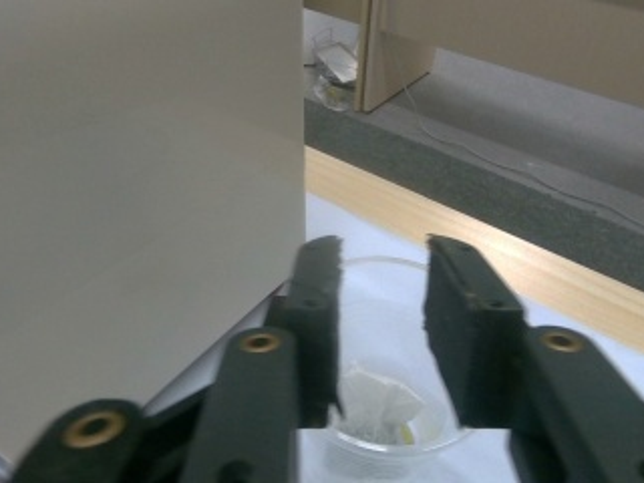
| farther from camera (the point at (494, 401) vs the cream container @ (109, 182)) | cream container @ (109, 182) |
| the point at (137, 385) z-depth (mm) | 187 |
| the point at (560, 323) z distance from camera (mm) | 255 |
